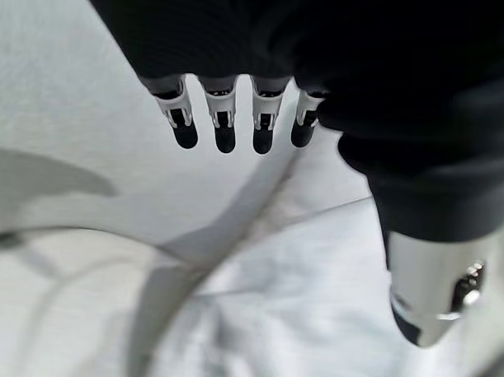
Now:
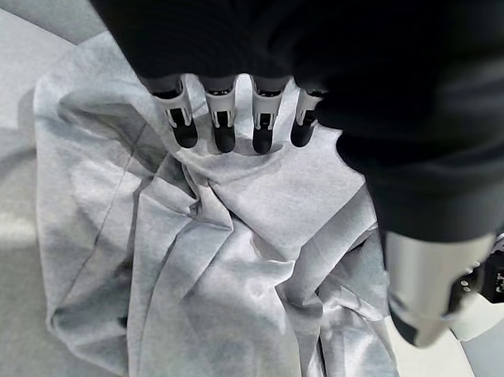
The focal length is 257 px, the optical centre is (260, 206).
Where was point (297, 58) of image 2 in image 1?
on the gripper
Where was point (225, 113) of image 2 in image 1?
on the gripper
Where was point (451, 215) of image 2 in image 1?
on the gripper
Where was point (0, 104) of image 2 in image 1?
[97, 345]
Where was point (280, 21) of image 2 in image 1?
on the gripper
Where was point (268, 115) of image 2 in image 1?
on the gripper
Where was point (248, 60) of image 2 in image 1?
on the gripper
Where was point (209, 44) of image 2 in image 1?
on the gripper
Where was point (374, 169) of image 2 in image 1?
on the gripper
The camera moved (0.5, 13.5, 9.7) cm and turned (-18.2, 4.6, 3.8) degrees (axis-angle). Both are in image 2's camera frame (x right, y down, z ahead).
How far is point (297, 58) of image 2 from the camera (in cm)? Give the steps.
In image 1: it moves with the camera, so can't triangulate
Depth ~ 5.5 cm
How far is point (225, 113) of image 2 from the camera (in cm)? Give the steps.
In image 1: it moves with the camera, so can't triangulate
Depth ~ 15.5 cm
